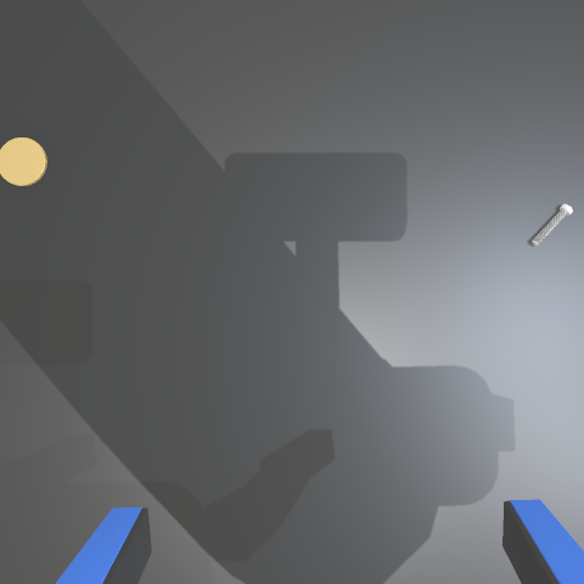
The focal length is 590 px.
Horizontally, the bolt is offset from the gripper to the right.
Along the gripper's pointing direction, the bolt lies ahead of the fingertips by 4.3 inches.
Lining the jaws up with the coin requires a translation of 4.6 inches to the left and 3.2 inches up.
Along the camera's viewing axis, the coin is 9.2 inches out.
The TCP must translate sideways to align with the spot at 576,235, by 3.9 inches to the right.
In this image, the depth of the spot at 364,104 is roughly 9.2 inches.
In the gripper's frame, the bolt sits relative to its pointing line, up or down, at 2.3 inches up.
